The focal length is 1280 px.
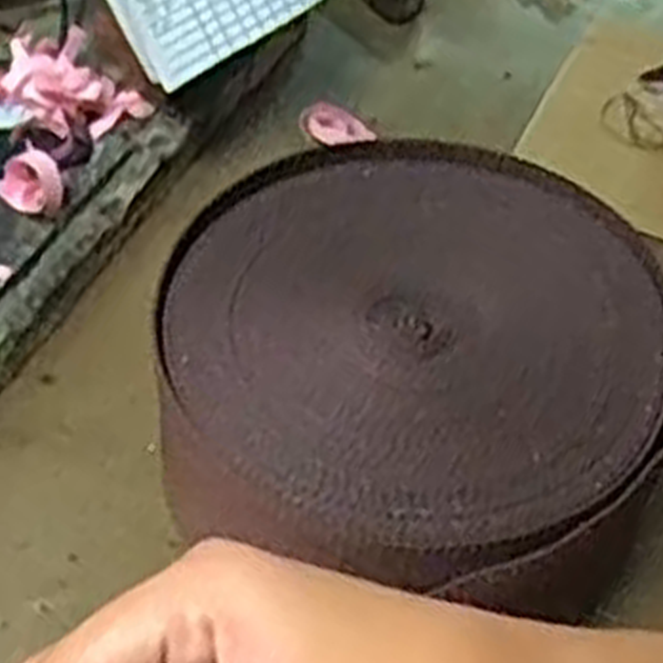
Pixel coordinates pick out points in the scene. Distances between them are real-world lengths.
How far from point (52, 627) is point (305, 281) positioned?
139mm

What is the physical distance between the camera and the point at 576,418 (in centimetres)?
37.6

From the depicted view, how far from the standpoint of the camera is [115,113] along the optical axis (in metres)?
0.555

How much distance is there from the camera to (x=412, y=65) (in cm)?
62.2

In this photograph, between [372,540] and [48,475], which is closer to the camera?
[372,540]

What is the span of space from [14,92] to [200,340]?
0.694 feet

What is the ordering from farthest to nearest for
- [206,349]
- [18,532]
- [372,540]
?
[18,532] → [206,349] → [372,540]

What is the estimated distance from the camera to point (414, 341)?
0.395 m

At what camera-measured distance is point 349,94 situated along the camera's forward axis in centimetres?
62.2

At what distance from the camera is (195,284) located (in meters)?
0.405

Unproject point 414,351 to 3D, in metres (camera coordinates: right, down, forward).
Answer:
(0.025, 0.006, 0.393)

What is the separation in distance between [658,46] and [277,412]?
0.339m

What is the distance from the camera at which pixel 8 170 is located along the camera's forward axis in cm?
52.3

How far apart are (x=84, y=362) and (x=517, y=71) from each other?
0.262 m

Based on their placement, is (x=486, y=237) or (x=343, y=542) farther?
(x=486, y=237)

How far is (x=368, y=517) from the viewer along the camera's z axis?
353 mm

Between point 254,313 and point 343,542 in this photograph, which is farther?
point 254,313

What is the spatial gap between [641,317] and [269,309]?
0.116 m

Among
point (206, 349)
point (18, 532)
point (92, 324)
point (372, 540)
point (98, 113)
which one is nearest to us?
point (372, 540)

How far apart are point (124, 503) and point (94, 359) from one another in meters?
0.068

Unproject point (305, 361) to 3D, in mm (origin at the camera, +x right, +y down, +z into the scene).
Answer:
(-8, 9, 388)

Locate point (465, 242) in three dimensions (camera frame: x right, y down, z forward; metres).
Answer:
(0.044, -0.029, 0.421)

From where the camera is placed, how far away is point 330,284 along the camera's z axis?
411 millimetres
